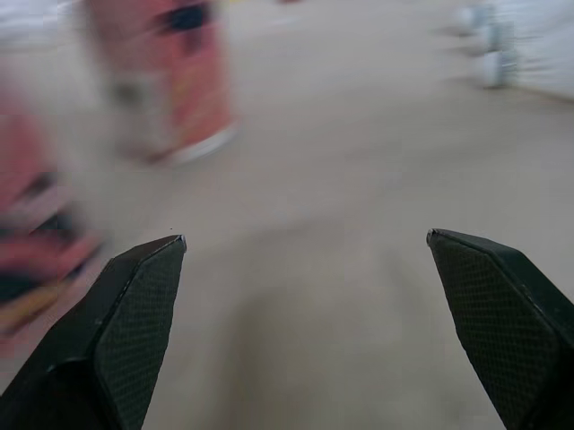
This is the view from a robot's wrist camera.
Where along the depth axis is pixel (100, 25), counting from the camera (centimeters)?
Roughly 14.4 centimeters from the viewpoint.

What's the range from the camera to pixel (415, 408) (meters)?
Somewhere near 0.076 meters.

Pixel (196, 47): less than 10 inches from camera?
Yes.

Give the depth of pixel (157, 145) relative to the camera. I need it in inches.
Approximately 7.3 inches.

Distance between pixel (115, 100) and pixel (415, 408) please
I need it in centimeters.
Looks like 17.3 centimeters.

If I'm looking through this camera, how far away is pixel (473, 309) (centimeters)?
It's roughly 7.9 centimeters from the lens.

